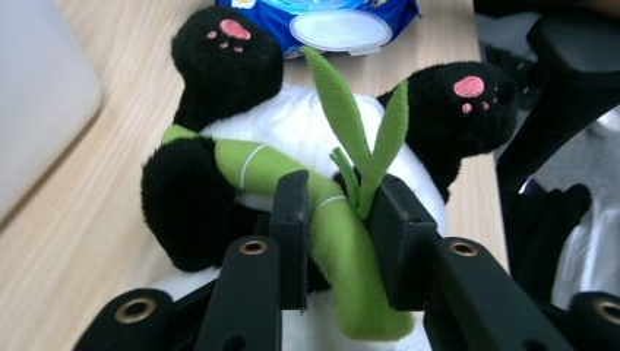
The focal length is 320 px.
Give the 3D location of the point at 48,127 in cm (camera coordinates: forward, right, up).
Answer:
(20.2, -16.7, 3.0)

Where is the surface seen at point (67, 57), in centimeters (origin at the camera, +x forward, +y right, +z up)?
(20.0, -15.3, 7.5)

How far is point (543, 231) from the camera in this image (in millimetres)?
342

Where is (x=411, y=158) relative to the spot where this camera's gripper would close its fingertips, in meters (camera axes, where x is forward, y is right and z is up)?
(0.018, 0.032, 0.013)

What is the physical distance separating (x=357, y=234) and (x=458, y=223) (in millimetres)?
179

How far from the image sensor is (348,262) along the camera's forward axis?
0.083 meters

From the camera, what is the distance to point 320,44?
238mm

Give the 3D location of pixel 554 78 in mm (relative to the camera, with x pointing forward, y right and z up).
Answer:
(303, 238, 93)

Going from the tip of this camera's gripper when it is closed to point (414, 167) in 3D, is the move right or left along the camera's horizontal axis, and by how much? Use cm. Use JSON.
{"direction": "right", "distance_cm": 3.2}

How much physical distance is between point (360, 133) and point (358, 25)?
0.722 feet

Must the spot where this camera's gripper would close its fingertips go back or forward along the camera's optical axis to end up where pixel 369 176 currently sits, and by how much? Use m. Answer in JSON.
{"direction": "back", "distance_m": 0.024}

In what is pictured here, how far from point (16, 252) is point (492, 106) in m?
0.274

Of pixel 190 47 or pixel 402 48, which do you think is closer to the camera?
pixel 190 47

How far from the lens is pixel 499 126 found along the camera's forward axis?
0.434 feet

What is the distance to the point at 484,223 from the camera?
0.239 m

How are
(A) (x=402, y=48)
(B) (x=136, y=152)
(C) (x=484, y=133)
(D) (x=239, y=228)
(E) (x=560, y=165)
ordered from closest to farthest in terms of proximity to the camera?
(D) (x=239, y=228) → (C) (x=484, y=133) → (B) (x=136, y=152) → (A) (x=402, y=48) → (E) (x=560, y=165)

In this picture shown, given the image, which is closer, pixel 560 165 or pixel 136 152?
pixel 136 152

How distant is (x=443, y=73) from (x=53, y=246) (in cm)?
24.2

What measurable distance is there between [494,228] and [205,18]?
0.782 ft

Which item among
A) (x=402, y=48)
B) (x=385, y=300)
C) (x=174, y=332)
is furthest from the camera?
(x=402, y=48)

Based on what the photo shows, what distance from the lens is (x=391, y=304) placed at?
0.077 m

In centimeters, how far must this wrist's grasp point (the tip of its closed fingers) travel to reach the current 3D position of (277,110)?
4.1

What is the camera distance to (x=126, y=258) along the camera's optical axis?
19.9 centimetres

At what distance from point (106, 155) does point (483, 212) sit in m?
0.287

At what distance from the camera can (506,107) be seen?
133mm

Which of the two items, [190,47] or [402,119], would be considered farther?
[190,47]

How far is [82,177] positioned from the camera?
220mm
